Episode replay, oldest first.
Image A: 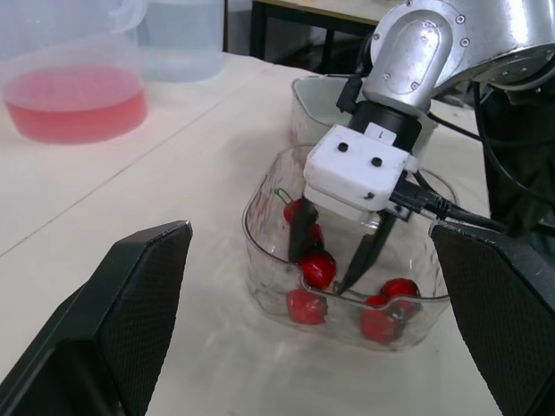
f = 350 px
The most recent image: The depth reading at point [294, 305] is 24 cm.
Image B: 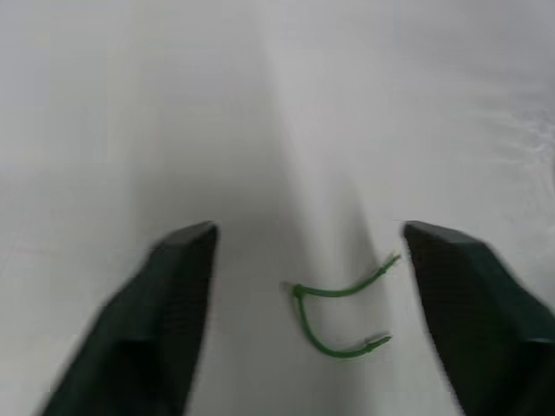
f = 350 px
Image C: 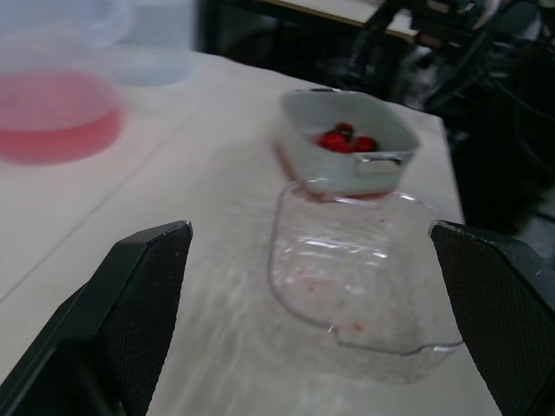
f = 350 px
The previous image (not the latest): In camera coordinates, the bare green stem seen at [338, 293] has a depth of 13 cm.
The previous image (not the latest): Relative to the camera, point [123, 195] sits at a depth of 10 cm.
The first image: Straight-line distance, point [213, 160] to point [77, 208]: 16 cm.
